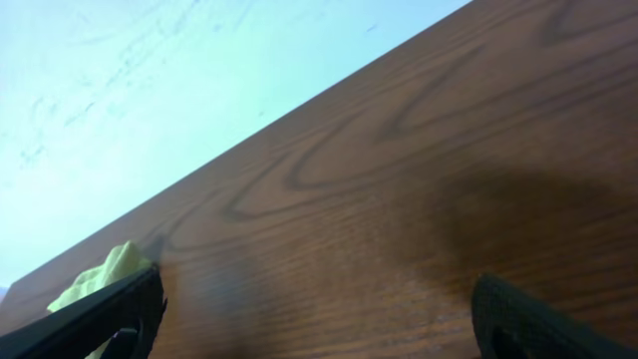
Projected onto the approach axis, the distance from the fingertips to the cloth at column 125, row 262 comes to 22 centimetres.
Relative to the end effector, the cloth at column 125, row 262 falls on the left.
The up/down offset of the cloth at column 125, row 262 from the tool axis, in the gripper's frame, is 17 centimetres down.
